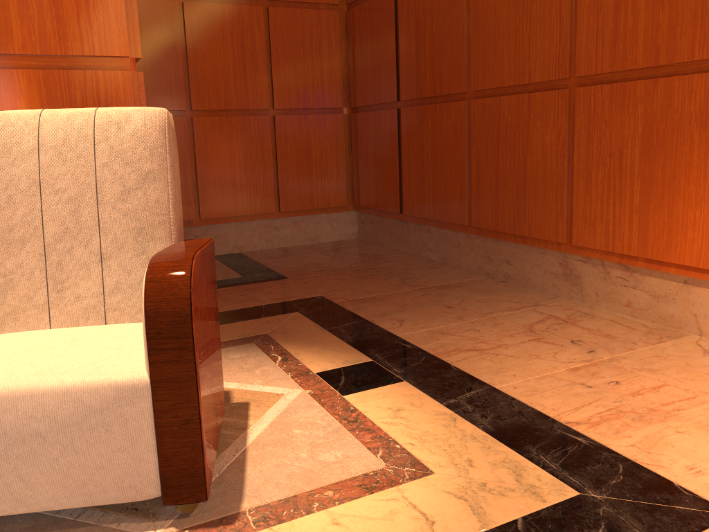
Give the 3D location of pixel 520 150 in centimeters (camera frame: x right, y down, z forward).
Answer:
(88, -48, 327)

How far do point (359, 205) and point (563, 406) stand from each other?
130 inches

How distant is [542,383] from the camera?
210 cm

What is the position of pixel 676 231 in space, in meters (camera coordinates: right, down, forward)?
(1.31, -0.04, 2.50)

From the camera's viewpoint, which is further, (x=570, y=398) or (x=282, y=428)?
(x=570, y=398)

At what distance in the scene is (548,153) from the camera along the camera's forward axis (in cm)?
309

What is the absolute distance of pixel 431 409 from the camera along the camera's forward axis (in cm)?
194

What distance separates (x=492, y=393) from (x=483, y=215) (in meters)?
1.73

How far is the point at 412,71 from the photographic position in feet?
13.5

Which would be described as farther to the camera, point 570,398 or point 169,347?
point 570,398

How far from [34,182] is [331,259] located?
2.83 m

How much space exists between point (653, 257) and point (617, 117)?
2.06ft

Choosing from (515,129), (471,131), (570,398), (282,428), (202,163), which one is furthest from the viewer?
(202,163)

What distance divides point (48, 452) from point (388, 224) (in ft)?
11.8

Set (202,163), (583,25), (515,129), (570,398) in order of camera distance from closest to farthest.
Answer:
1. (570,398)
2. (583,25)
3. (515,129)
4. (202,163)

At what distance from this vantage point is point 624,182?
270cm

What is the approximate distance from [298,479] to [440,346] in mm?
1079

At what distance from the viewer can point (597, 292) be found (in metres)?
2.97

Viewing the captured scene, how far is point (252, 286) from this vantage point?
144 inches

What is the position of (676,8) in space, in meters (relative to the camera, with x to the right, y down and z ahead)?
(1.26, -0.91, 2.39)

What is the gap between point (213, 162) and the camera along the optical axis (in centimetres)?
457

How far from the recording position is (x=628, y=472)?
5.04ft

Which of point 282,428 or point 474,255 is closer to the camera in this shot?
point 282,428
